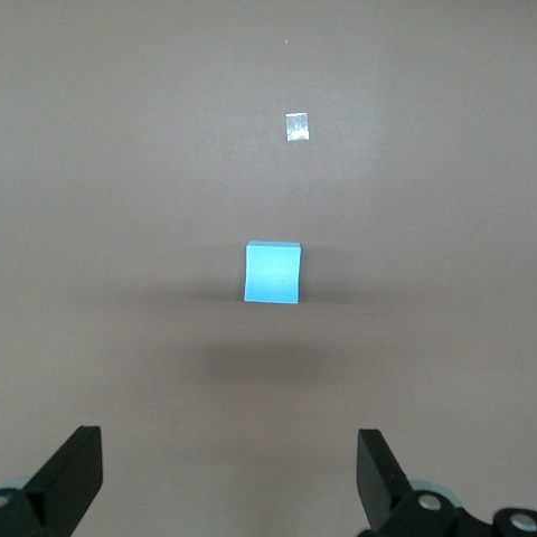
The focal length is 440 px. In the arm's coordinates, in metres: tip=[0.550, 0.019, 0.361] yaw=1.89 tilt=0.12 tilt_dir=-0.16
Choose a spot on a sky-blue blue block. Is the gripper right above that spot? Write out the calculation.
Sky-blue blue block: at (271, 262)
Spot straight below the gripper: (264, 277)
Error right in the picture ~ 0.008 m
Error up in the picture ~ 0.015 m
Picture right, in the arm's axes = (cos(yaw), sin(yaw)) = (cos(1.89), sin(1.89)) = (-0.314, 0.949)
Picture up, in the arm's axes = (-sin(yaw), cos(yaw)) = (-0.949, -0.314)
Move = error right * picture right + error up * picture up = 0.008 * (-0.314, 0.949) + 0.015 * (-0.949, -0.314) = (-0.017, 0.003) m
Goal = tip + move = (0.550, 0.019) + (-0.017, 0.003) = (0.533, 0.022) m
Distance to move = sqrt((-0.017)**2 + 0.003**2) = 0.017 m
Lined up (within 0.02 m)? 0.017 < 0.02, so yes
